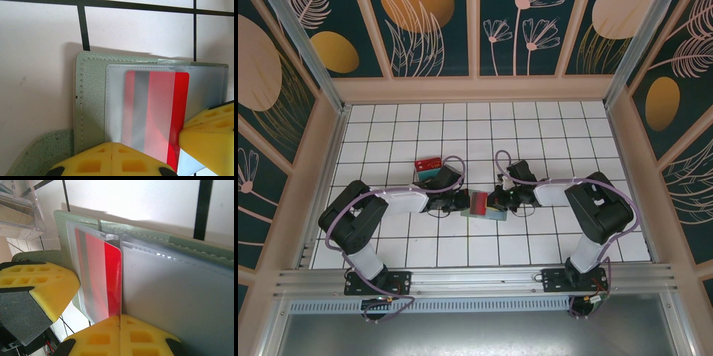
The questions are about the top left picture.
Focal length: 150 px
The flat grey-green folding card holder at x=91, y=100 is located 3cm from the end effector's fingertips.
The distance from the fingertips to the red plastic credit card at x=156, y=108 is 4cm.
